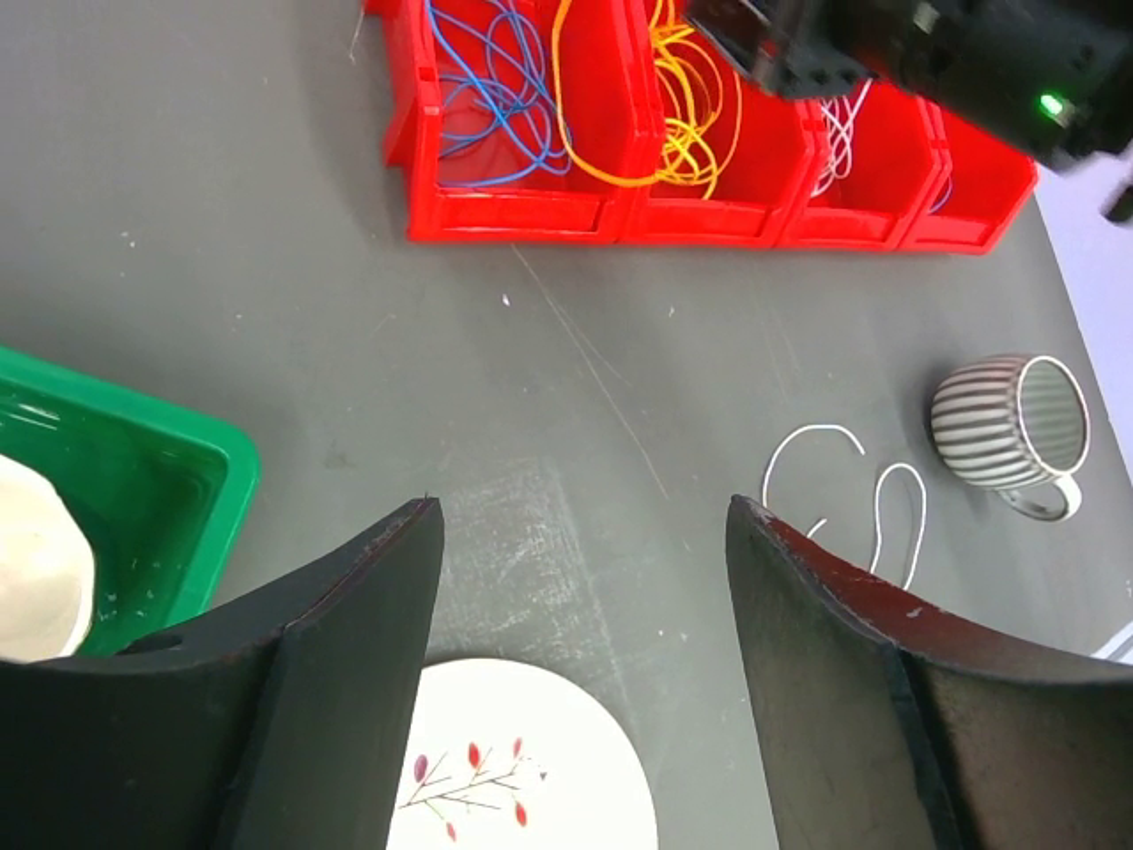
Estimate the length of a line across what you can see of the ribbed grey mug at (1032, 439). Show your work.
True size ≈ 10.8 cm
Edges: (935, 439), (1089, 439)
Size in the image = 1089 − 935 = 154 px
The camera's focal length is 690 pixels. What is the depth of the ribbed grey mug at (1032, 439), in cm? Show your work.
Depth = focal length × true size / size in the image = 690 × 10.8 / 154 = 48.4 cm
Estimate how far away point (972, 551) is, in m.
0.540
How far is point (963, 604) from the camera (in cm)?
52.5
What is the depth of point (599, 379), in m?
0.411
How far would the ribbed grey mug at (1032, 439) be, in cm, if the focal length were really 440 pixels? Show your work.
Depth = focal length × true size / size in the image = 440 × 10.8 / 154 = 30.9 cm
